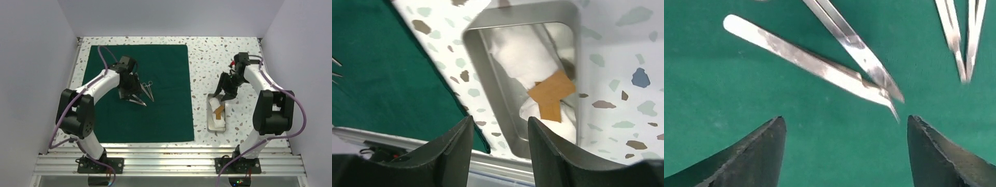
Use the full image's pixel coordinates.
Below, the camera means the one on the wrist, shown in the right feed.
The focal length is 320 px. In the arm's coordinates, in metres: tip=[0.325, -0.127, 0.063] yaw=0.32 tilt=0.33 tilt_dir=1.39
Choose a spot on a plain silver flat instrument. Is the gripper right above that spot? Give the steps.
Plain silver flat instrument: at (794, 56)
Going straight down, the gripper lands at: (836, 66)
Error right in the picture ≈ -0.023 m
Error up in the picture ≈ 0.009 m
Picture right, in the arm's axes = (cos(yaw), sin(yaw)) = (cos(0.32), sin(0.32)) = (0.949, 0.315)
Picture up, in the arm's axes = (-sin(yaw), cos(yaw)) = (-0.315, 0.949)
Move = error right × picture right + error up × picture up = -0.023 × (0.949, 0.315) + 0.009 × (-0.315, 0.949) = (-0.025, 0.001) m
Goal = tip + move = (0.325, -0.127) + (-0.025, 0.001) = (0.300, -0.126) m
Length of the move = √((-0.025)² + 0.001²) = 0.025 m
Lined up (within 0.02 m)? 0.025 ≥ 0.02, so no
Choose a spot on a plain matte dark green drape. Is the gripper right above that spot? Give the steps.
Plain matte dark green drape: at (672, 74)
Going straight down, the gripper lands at: (836, 66)
Error right in the picture ≈ -0.091 m
Error up in the picture ≈ 0.003 m
Picture right, in the arm's axes = (cos(yaw), sin(yaw)) = (cos(0.32), sin(0.32)) = (0.949, 0.315)
Picture up, in the arm's axes = (-sin(yaw), cos(yaw)) = (-0.315, 0.949)
Move = error right × picture right + error up × picture up = -0.091 × (0.949, 0.315) + 0.003 × (-0.315, 0.949) = (-0.087, -0.026) m
Goal = tip + move = (0.325, -0.127) + (-0.087, -0.026) = (0.238, -0.153) m
Length of the move = √((-0.087)² + (-0.026)²) = 0.091 m
Lined up (within 0.02 m)? 0.091 ≥ 0.02, so no
